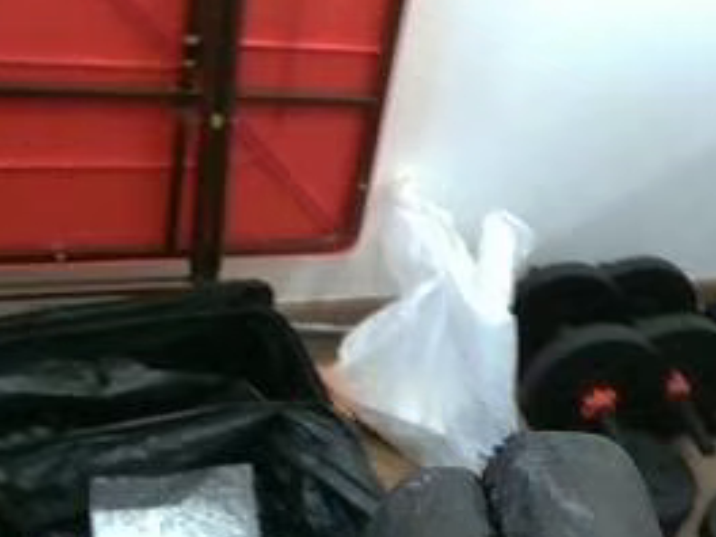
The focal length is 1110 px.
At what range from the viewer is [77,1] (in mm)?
1120

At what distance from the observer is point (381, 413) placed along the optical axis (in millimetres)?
1304

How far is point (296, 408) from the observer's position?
1.016 m

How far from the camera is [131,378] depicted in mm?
1006

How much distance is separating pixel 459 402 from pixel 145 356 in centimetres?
42.9

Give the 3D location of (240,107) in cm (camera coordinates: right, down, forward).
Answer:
(-12.9, -17.7, 123.9)

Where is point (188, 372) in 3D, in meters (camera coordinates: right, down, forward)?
(-0.158, 0.099, 1.046)

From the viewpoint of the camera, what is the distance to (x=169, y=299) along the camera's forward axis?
1.047 metres

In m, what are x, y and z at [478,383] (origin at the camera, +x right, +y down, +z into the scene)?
(0.144, 0.138, 1.305)

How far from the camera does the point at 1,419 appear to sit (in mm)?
977

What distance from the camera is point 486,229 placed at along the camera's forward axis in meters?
1.353

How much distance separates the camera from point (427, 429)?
1.306 m

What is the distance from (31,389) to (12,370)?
0.026 m

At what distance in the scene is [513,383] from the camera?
1.325 metres
